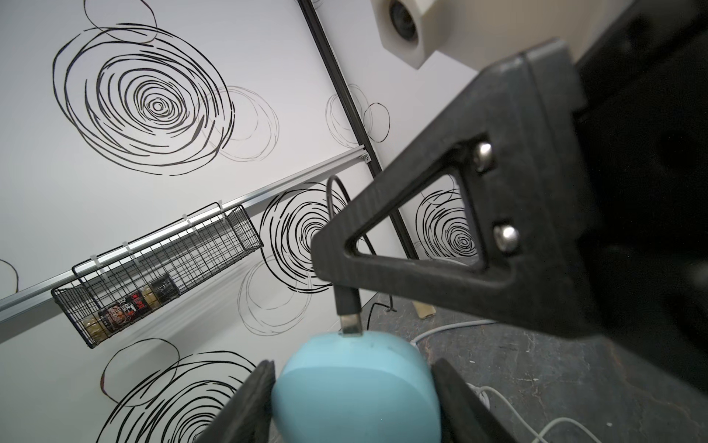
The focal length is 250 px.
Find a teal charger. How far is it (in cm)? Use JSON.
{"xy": [355, 388], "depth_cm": 7.4}
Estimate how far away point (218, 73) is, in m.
0.649
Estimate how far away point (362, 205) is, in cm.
8.1
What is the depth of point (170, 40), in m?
0.591
